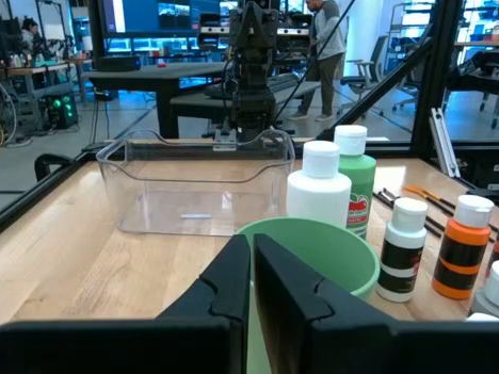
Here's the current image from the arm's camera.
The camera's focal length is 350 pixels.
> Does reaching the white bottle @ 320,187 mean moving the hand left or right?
Right!
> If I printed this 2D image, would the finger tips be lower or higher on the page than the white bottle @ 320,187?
In the 2D image, the finger tips appear lower than the white bottle @ 320,187.
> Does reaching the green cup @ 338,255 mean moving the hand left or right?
Right!
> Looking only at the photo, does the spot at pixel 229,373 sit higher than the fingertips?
No.
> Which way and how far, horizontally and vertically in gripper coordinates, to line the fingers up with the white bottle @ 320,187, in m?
Move the gripper 0.069 m to the right and 0.034 m down.
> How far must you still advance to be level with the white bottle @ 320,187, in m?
0.148 m ahead.
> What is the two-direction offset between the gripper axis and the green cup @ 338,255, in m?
In the end effector's frame, pointing the fingers straight at the green cup @ 338,255 calls for a shift of 0.069 m to the right and 0.062 m down.
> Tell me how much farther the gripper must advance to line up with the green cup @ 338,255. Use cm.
Still 9.7 cm.
